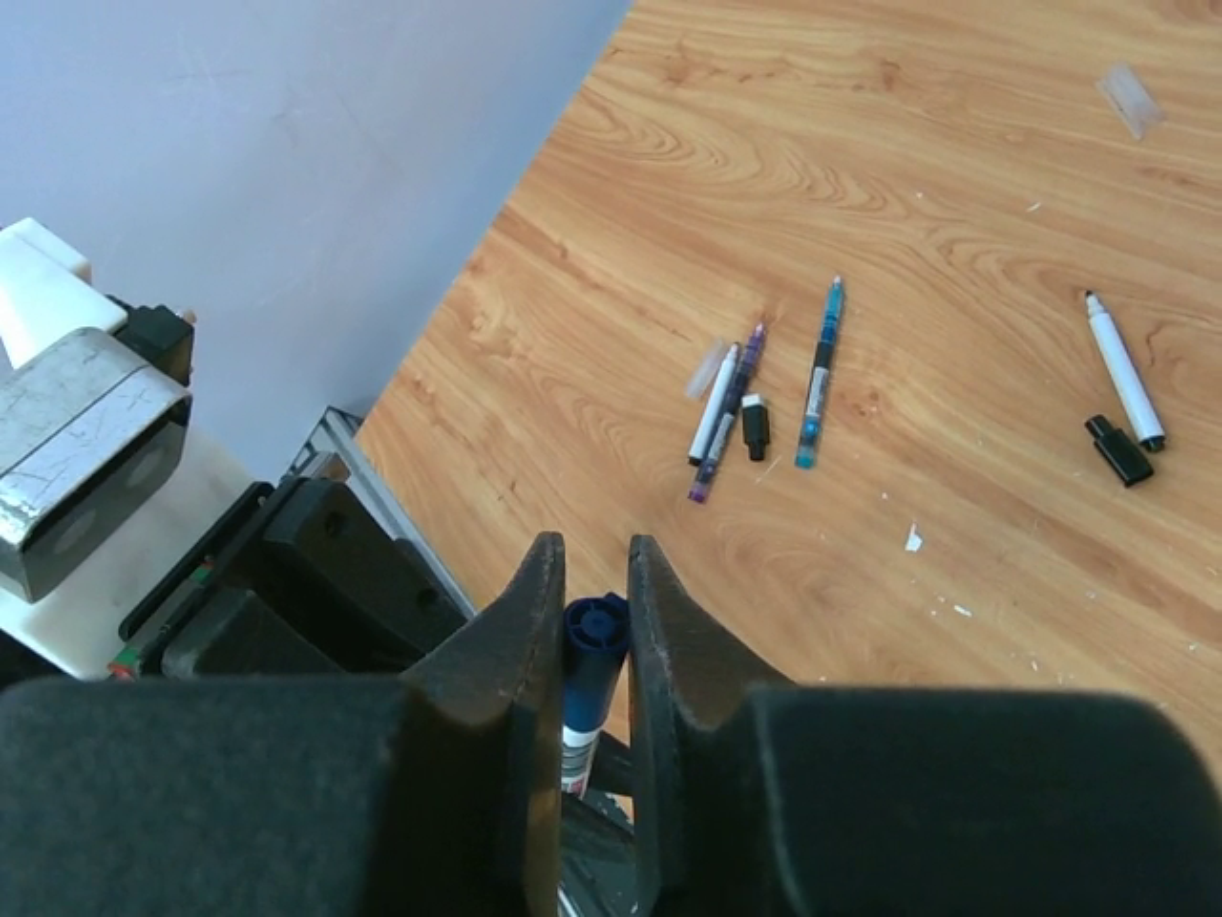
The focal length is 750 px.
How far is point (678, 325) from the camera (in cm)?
51.8
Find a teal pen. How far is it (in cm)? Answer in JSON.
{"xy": [816, 396], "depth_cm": 43.0}
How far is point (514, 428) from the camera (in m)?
0.59
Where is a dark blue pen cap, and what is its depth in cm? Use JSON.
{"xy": [596, 621], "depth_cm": 12.8}
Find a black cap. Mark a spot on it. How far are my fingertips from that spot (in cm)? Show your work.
Where the fingertips would meet: pixel (573, 551), depth ≈ 14.9 cm
Black cap: pixel (1114, 444), depth ≈ 33.2 cm
Ahead = object depth - fingertip depth = 33.2 - 14.9 = 18.3 cm
Right of the fingertips ≈ 23.6 cm
Down from the fingertips ≈ -2.4 cm
Straight-line distance = sqrt(ahead^2 + right^2 + down^2) = sqrt(18.3^2 + 23.6^2 + (-2.4)^2) = 30.0 cm
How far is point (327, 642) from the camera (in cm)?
18.7
